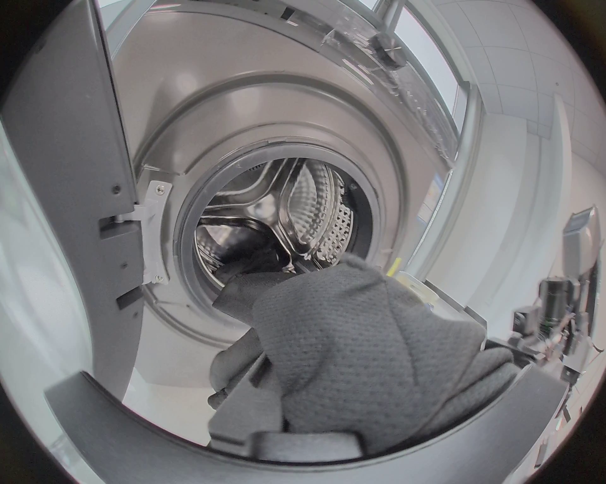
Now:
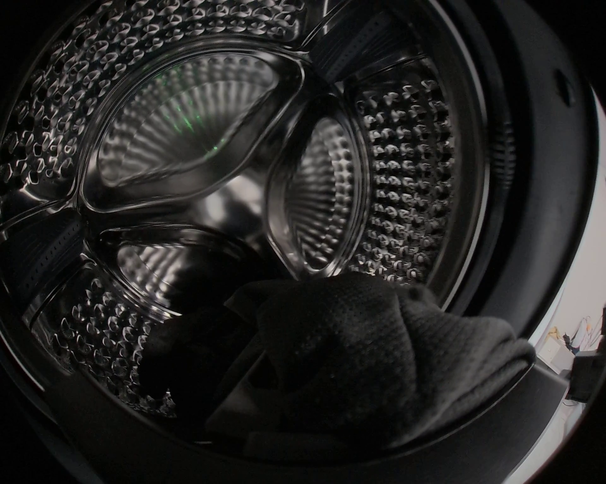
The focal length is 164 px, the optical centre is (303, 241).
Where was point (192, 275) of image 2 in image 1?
[237, 243]
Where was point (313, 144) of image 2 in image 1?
[301, 175]
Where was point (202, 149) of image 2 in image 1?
[246, 182]
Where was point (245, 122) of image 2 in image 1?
[266, 168]
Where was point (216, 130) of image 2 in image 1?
[252, 172]
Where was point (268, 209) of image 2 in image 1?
[278, 210]
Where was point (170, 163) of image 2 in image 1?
[231, 188]
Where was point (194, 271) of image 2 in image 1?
[238, 240]
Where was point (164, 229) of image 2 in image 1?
[226, 219]
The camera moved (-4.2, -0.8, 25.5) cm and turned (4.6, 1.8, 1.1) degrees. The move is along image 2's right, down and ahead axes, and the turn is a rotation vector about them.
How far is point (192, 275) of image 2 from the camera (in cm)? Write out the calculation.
Match in image 1: (237, 243)
Lens distortion: too large to triangulate
Depth by eye ≈ 23.3 cm
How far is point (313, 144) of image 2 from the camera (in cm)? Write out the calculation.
Match in image 1: (301, 175)
Lens distortion: too large to triangulate
Depth by eye ≈ 23.8 cm
